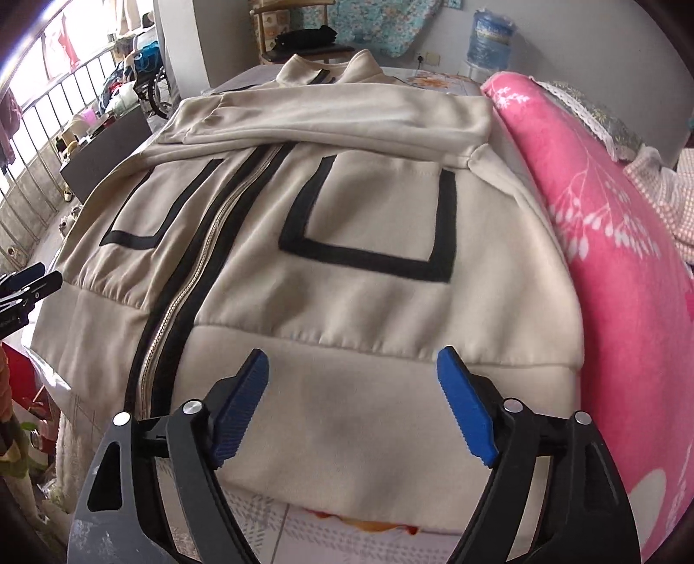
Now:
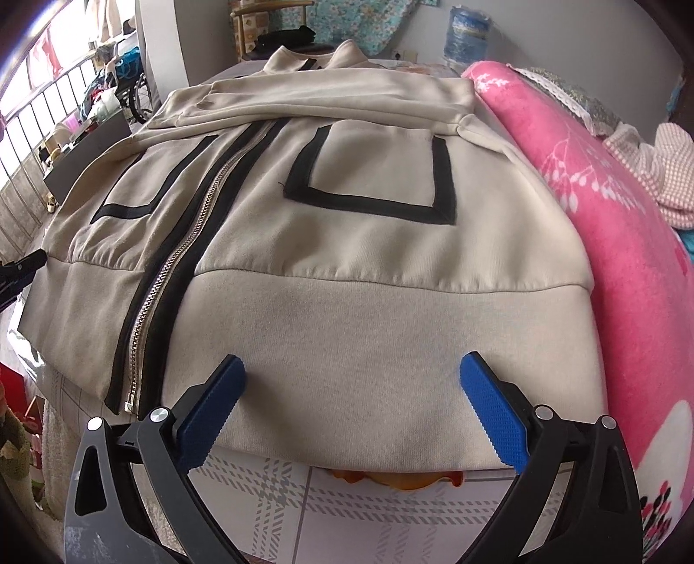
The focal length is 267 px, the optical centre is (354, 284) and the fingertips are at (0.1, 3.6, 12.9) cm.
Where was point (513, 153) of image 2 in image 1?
[523, 198]
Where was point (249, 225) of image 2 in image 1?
[244, 279]
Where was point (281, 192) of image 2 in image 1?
[276, 242]
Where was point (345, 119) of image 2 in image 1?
[351, 149]
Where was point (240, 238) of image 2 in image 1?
[234, 294]
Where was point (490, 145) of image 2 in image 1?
[500, 185]
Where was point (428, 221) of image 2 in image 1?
[421, 278]
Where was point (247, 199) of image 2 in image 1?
[244, 247]
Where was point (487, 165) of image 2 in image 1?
[494, 208]
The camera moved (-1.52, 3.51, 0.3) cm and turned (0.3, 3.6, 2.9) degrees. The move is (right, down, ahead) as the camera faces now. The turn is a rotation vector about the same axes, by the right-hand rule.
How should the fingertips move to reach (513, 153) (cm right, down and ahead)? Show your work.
Same point in image 1: (523, 198)
Lens distortion: too large to triangulate
Estimated depth ≈ 16.8 cm
Right of the camera ≈ 12.8 cm
Down from the camera ≈ -10.6 cm
Offset = (right, down, depth) - fingertips = (12.8, -10.6, 16.8) - (0.1, 3.6, 12.9) = (12.7, -14.2, 3.9) cm
Would the fingertips close on that exact spot? no
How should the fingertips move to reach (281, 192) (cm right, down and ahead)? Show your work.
Same point in image 1: (276, 242)
Lens distortion: too large to triangulate
Estimated depth ≈ 15.8 cm
Right of the camera ≈ -4.6 cm
Down from the camera ≈ -5.8 cm
Offset = (right, down, depth) - fingertips = (-4.6, -5.8, 15.8) - (0.1, 3.6, 12.9) = (-4.7, -9.4, 2.9) cm
Would the fingertips close on that exact spot? no
